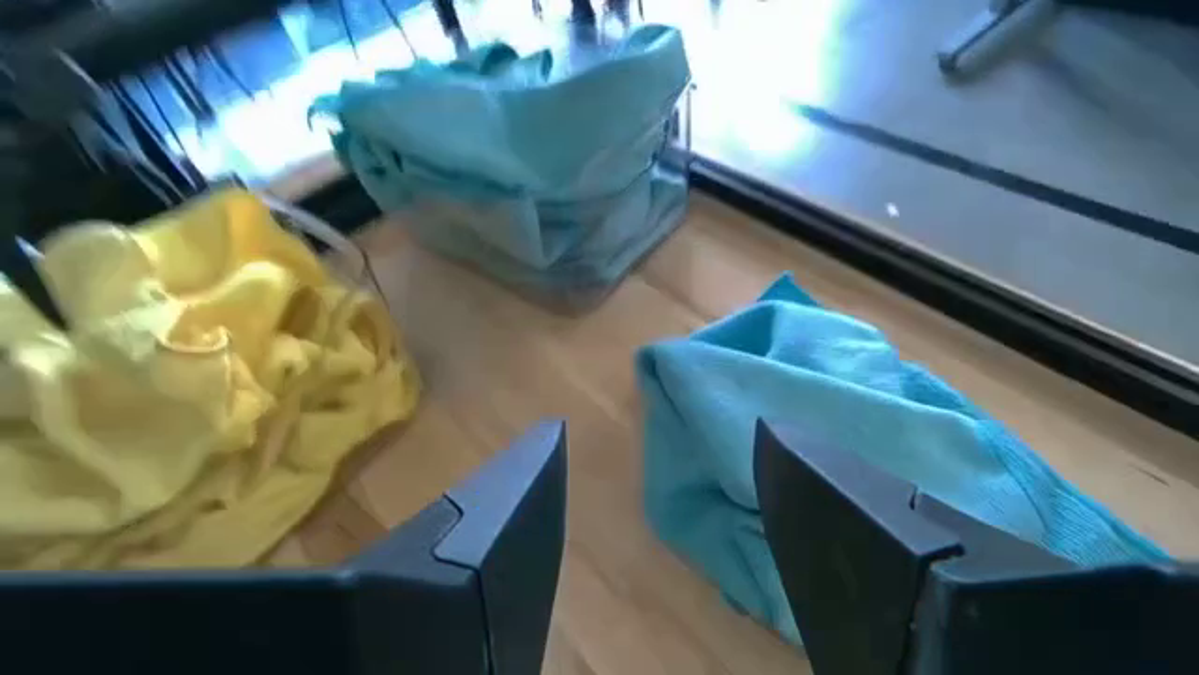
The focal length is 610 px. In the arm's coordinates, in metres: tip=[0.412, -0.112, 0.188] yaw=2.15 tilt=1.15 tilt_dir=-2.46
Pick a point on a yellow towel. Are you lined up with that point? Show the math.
Yellow towel: pixel (190, 409)
Where the gripper would land if it went straight down: below the picture
Gap right in the picture ≈ -0.221 m
Gap up in the picture ≈ 0.102 m
Picture right, in the arm's axes = (cos(yaw), sin(yaw)) = (cos(2.15), sin(2.15)) = (-0.547, 0.837)
Picture up, in the arm's axes = (-sin(yaw), cos(yaw)) = (-0.837, -0.547)
Move = gap right · picture right + gap up · picture up = -0.221 · (-0.547, 0.837) + 0.102 · (-0.837, -0.547) = (0.036, -0.241) m
Target = tip + move = (0.412, -0.112) + (0.036, -0.241) = (0.448, -0.353) m
Length of the move = √(0.036² + (-0.241)²) = 0.244 m
Lined up (within 0.02 m)? 0.244 ≥ 0.02, so no
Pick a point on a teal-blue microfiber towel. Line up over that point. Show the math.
Teal-blue microfiber towel: pixel (510, 147)
Where the gripper would land if it went straight down: below the picture
Gap right in the picture ≈ -0.089 m
Gap up in the picture ≈ 0.272 m
Picture right, in the arm's axes = (cos(yaw), sin(yaw)) = (cos(2.15), sin(2.15)) = (-0.547, 0.837)
Picture up, in the arm's axes = (-sin(yaw), cos(yaw)) = (-0.837, -0.547)
Move = gap right · picture right + gap up · picture up = -0.089 · (-0.547, 0.837) + 0.272 · (-0.837, -0.547) = (-0.179, -0.223) m
Target = tip + move = (0.412, -0.112) + (-0.179, -0.223) = (0.233, -0.335) m
Length of the move = √((-0.179)² + (-0.223)²) = 0.286 m
Already lined up (within 0.02 m)? 0.286 ≥ 0.02, so no
